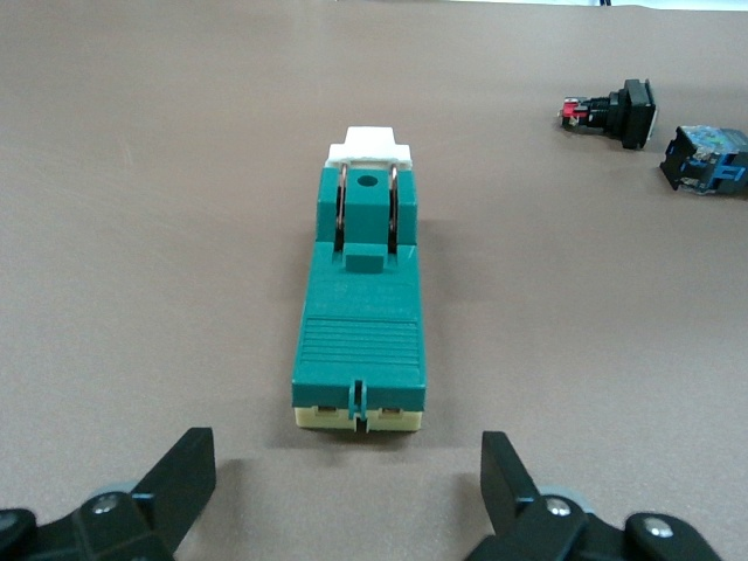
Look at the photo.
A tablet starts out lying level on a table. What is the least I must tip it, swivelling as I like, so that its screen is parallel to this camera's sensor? About 46°.
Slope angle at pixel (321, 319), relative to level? About 3°.
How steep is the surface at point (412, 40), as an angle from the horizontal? About 0°.
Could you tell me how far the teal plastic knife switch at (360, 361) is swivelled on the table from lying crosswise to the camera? About 89°.
